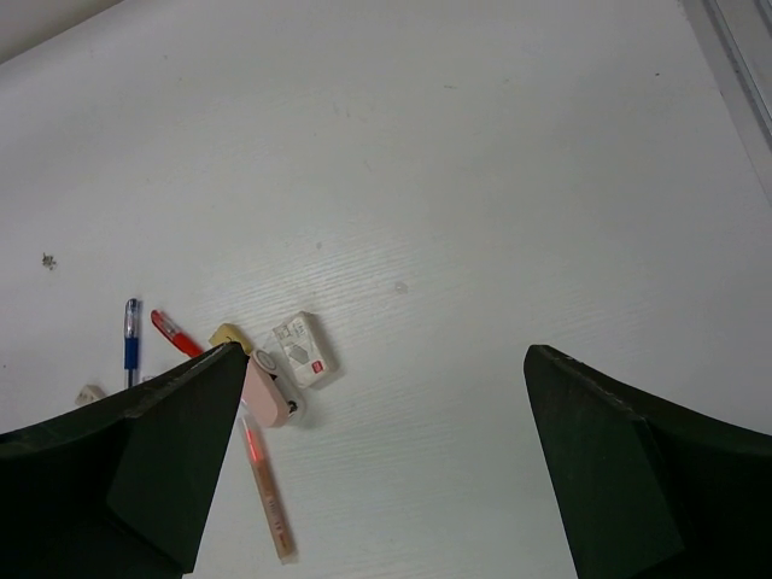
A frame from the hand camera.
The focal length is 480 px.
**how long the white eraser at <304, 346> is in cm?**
5.4 centimeters

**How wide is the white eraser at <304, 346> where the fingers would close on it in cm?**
3.2 centimeters

